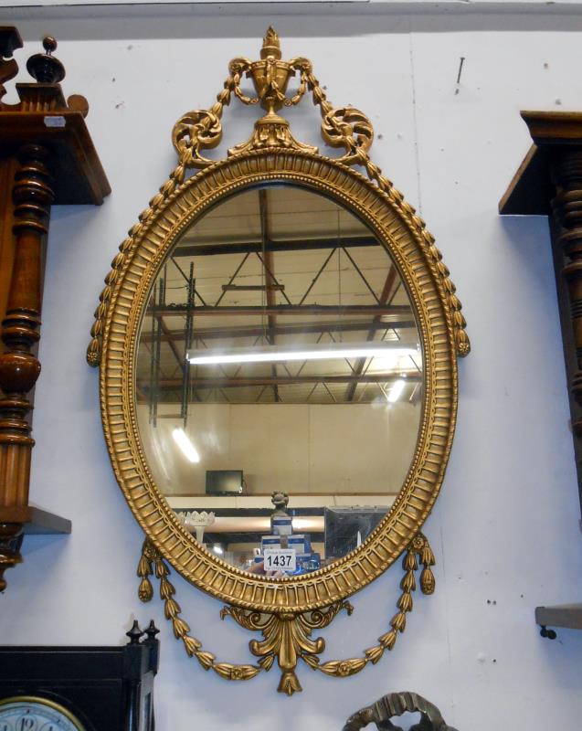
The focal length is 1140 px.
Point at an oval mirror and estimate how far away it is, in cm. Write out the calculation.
Position in the image: (280, 376)
Endpoints: (270, 28), (289, 691)
Size in pixels = √((289 − 270)² + (691 − 28)²) = 663 px
Physical size ≈ 105.0 cm
Depth = focal length × physical size / size in pixels = 1140 × 105.0 / 663 = 180.5 cm
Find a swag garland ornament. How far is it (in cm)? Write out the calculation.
Position in the image: (288, 626)
Endpoints: (142, 601), (433, 590)
Size in pixels = √((433 − 142)² + (601 − 590)²) = 291 px
Physical size ≈ 44.0 cm
Depth = focal length × physical size / size in pixels = 1140 × 44.0 / 291 = 172.4 cm
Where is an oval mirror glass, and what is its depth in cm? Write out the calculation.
Position in the image: (278, 381)
Endpoints: (278, 186), (280, 570)
Size in pixels = √((280 − 278)² + (570 − 186)²) = 384 px
Physical size ≈ 60.8 cm
Depth = focal length × physical size / size in pixels = 1140 × 60.8 / 384 = 180.5 cm
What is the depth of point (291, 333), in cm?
183.3
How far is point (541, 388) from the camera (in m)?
1.849
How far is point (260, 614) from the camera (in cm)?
173.5
